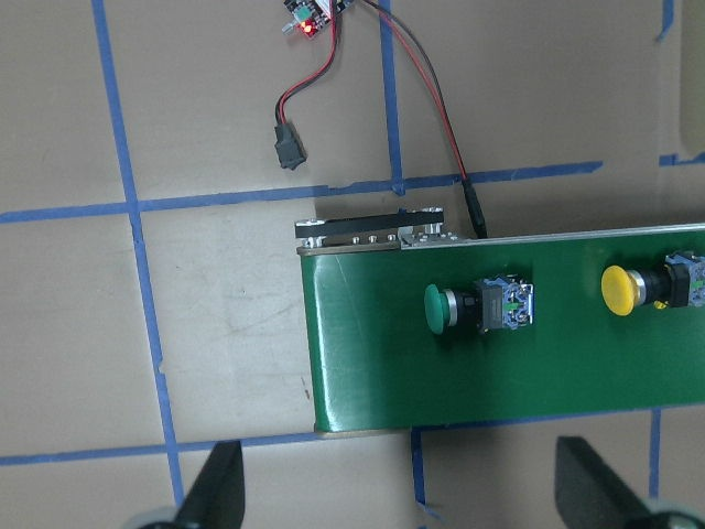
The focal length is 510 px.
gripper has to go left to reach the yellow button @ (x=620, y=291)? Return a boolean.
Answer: False
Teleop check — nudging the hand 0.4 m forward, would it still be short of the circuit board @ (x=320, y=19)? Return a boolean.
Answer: False
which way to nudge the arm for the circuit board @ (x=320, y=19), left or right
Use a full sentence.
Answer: Compared with the jaws, the circuit board @ (x=320, y=19) is off to the left.
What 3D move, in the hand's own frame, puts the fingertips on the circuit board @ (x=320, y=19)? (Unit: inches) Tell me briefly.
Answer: You'd move 1.8 in left, 9.2 in up and 11.6 in forward.
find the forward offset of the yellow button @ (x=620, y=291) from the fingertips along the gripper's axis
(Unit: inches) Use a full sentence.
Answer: The remaining forward travel before the fingers are even with the yellow button @ (x=620, y=291) is 9.0 in.
